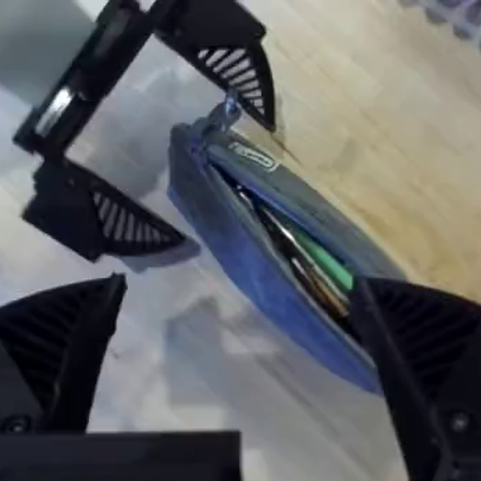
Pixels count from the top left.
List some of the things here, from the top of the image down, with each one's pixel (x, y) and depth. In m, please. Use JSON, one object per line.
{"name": "blue pencil case", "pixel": [220, 181], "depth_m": 0.321}
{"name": "green pen", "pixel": [338, 274], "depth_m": 0.323}

